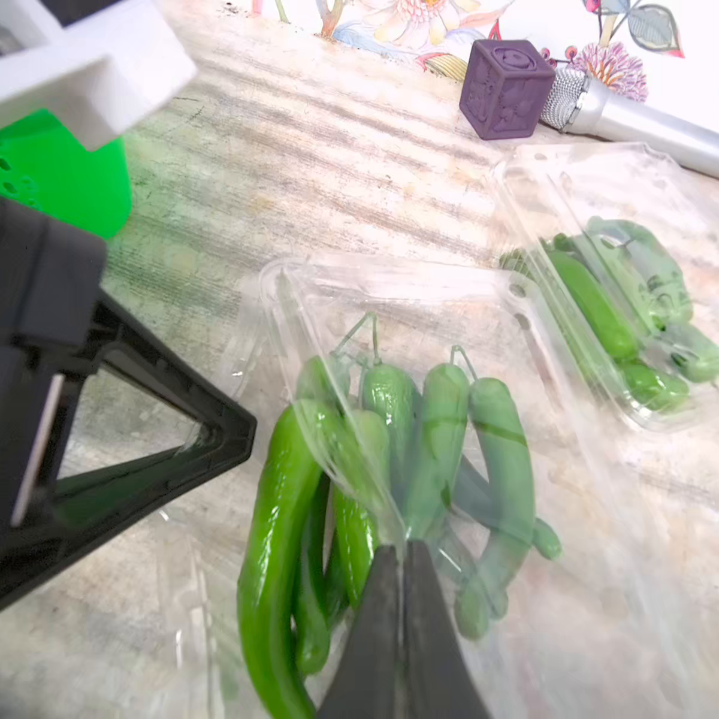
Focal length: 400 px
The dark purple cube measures 3 inches across.
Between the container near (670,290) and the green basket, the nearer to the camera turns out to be the green basket.
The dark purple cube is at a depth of 14 inches.
